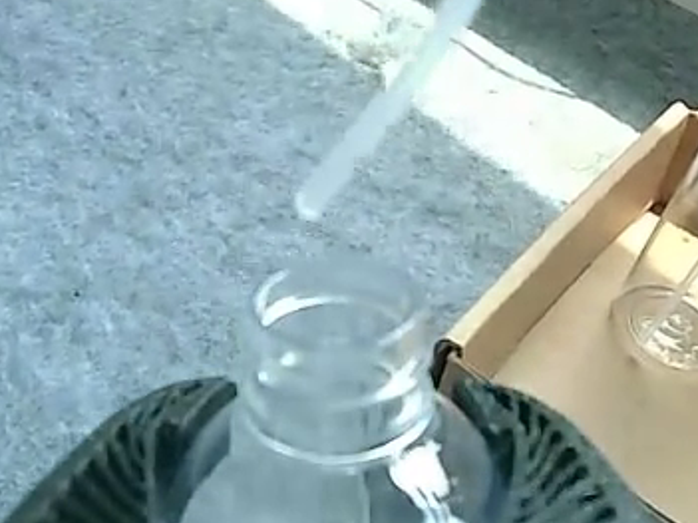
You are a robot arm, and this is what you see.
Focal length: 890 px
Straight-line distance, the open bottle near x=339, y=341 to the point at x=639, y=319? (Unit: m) 0.193
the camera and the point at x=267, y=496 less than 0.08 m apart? no
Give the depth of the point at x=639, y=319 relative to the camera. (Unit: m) 0.273
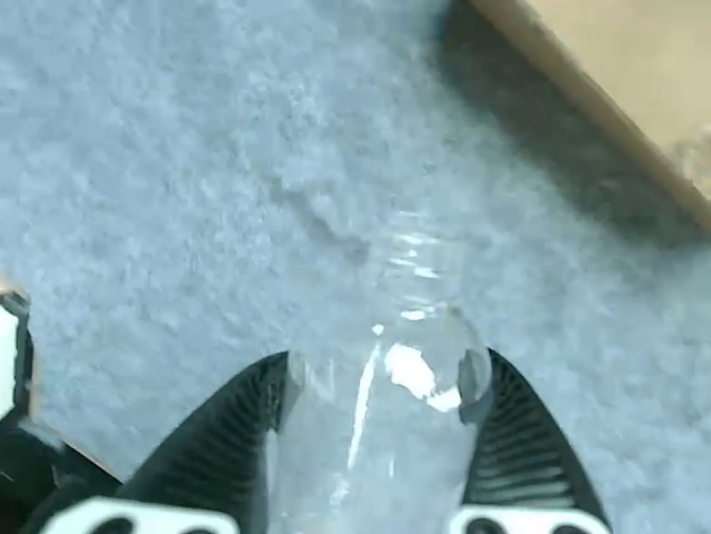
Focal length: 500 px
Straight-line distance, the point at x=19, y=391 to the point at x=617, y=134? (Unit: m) 0.264
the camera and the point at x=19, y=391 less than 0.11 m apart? no
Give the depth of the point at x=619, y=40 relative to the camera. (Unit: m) 0.175
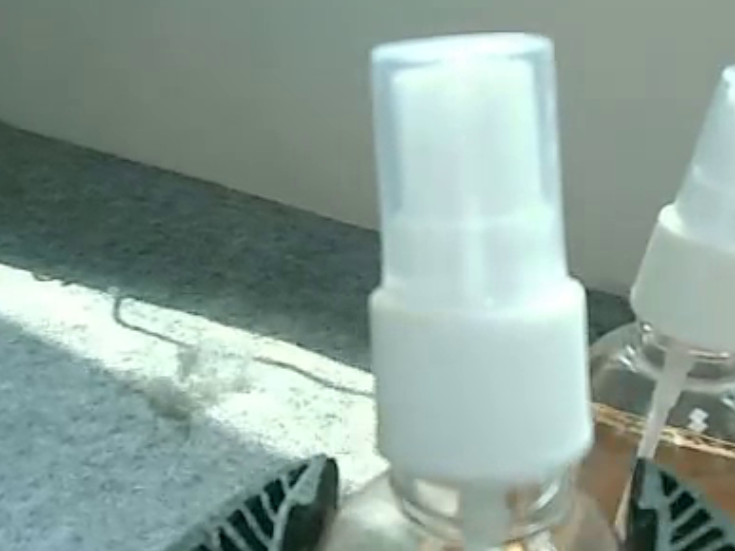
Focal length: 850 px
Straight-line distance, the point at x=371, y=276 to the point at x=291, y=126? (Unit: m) 0.108
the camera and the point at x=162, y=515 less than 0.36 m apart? yes
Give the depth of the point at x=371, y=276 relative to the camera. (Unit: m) 0.393
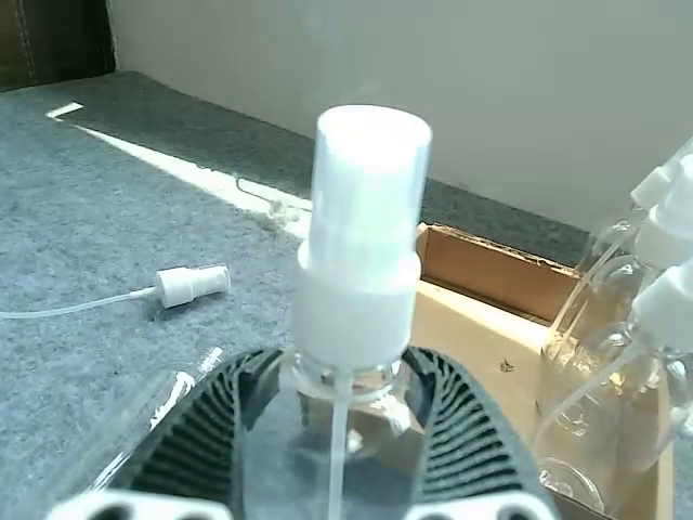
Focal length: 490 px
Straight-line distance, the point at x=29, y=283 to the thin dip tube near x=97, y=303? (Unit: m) 0.051
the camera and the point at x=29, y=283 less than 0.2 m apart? no
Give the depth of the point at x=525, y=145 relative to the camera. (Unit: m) 0.426
